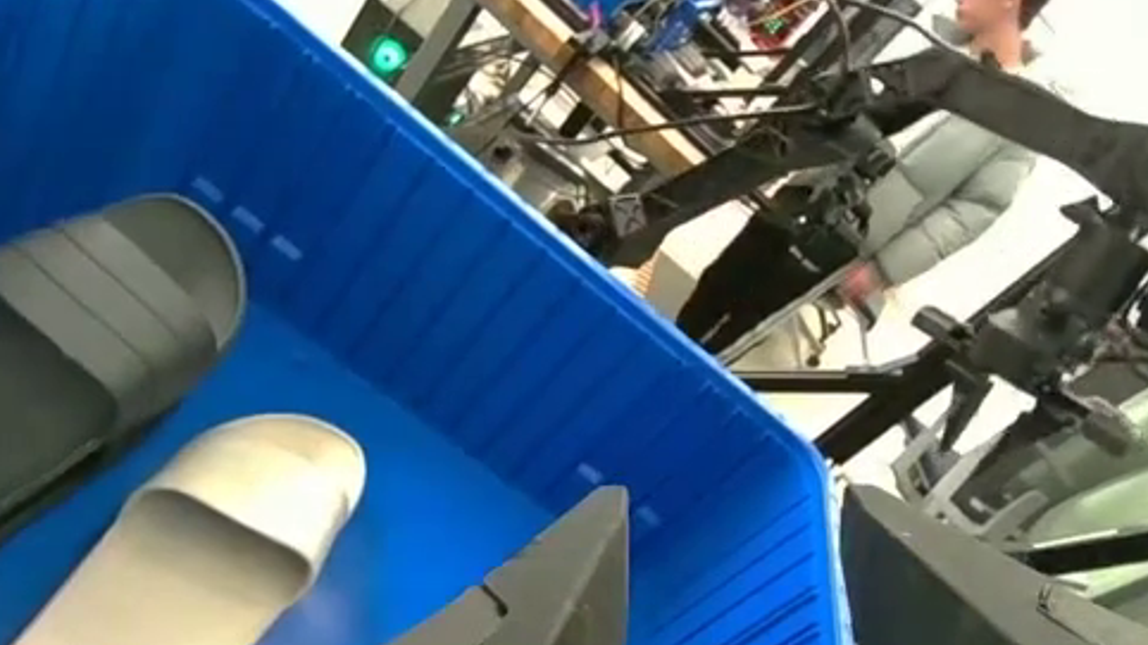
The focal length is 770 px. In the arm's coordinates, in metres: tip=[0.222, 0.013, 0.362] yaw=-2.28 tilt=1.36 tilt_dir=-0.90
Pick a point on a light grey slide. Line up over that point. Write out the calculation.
Light grey slide: at (206, 560)
Going straight down, the gripper lands: below the image
Error right in the image ~ -0.048 m
Error up in the image ~ 0.194 m
Image right, in the arm's axes = (cos(yaw), sin(yaw)) = (cos(-2.28), sin(-2.28)) = (-0.651, -0.759)
Image up, in the arm's axes = (-sin(yaw), cos(yaw)) = (0.759, -0.651)
Move = error right * image right + error up * image up = -0.048 * (-0.651, -0.759) + 0.194 * (0.759, -0.651) = (0.178, -0.090) m
Target = tip + move = (0.222, 0.013) + (0.178, -0.090) = (0.400, -0.077) m
Distance to move = sqrt(0.178**2 + (-0.090)**2) = 0.199 m
Lined up before the move (within 0.02 m)? 0.199 >= 0.02, so no
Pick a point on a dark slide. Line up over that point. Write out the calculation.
Dark slide: at (79, 327)
Going straight down, the gripper lands: below the image
Error right in the image ~ -0.148 m
Error up in the image ~ 0.217 m
Image right, in the arm's axes = (cos(yaw), sin(yaw)) = (cos(-2.28), sin(-2.28)) = (-0.651, -0.759)
Image up, in the arm's axes = (-sin(yaw), cos(yaw)) = (0.759, -0.651)
Move = error right * image right + error up * image up = -0.148 * (-0.651, -0.759) + 0.217 * (0.759, -0.651) = (0.261, -0.029) m
Target = tip + move = (0.222, 0.013) + (0.261, -0.029) = (0.483, -0.016) m
Distance to move = sqrt(0.261**2 + (-0.029)**2) = 0.263 m
Lined up before the move (within 0.02 m)? 0.263 >= 0.02, so no
